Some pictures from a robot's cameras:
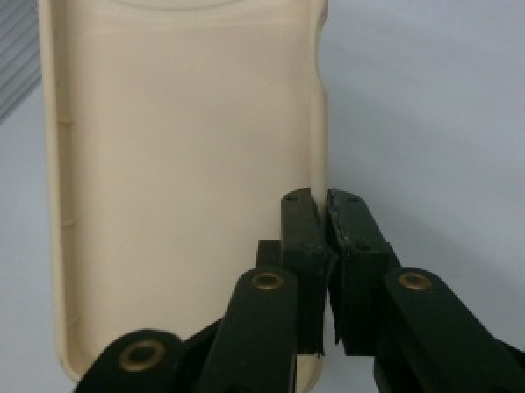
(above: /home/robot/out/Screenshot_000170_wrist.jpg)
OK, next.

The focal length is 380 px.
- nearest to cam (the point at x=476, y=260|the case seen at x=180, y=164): case seen at x=180, y=164
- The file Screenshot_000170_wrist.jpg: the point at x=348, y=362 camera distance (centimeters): 14.9
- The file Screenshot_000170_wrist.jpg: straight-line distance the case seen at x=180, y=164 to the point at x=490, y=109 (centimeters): 15.2
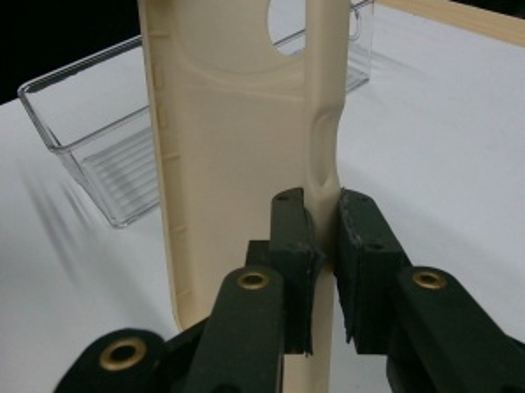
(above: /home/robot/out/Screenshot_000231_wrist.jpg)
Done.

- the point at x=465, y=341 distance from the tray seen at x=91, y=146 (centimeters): 22.4
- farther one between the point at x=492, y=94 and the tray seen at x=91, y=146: point at x=492, y=94
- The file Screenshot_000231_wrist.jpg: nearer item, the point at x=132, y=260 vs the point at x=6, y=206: point at x=132, y=260
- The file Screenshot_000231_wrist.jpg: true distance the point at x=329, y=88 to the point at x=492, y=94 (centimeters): 29.0
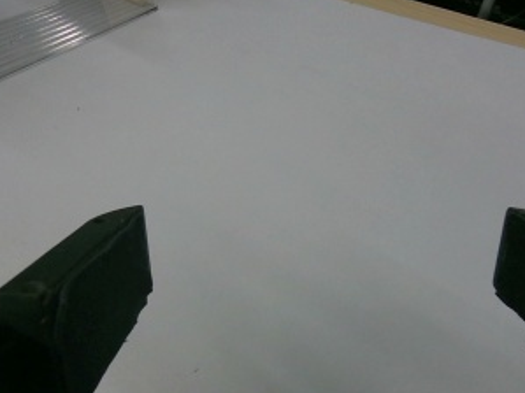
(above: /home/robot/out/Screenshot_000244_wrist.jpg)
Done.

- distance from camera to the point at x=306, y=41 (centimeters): 33.9
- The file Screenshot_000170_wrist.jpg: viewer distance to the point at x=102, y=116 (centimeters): 10.1
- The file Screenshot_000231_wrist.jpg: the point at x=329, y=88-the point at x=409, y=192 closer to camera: point at x=329, y=88
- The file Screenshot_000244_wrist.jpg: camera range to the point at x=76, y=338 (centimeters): 6.4
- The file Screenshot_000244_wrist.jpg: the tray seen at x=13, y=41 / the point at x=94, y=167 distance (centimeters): 19.7
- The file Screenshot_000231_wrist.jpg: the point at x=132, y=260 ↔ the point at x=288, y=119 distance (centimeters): 18.9
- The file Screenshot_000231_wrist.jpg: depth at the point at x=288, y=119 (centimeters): 9.0
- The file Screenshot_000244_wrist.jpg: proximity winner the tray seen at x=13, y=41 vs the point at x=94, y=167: point at x=94, y=167
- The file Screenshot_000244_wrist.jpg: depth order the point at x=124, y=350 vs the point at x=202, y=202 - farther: point at x=202, y=202
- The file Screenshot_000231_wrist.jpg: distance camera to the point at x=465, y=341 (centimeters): 5.1
